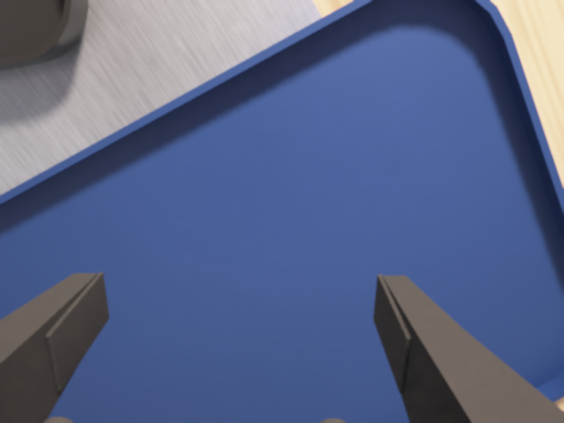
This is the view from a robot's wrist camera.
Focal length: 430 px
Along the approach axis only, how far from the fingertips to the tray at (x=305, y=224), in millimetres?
~72mm

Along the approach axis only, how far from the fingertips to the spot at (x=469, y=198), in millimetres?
~72mm

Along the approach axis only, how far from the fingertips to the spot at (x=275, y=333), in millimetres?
~70mm

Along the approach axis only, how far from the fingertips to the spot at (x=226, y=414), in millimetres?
~69mm

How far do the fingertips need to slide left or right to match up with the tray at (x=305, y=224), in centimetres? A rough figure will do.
2cm to the right

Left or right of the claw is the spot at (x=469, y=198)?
Right

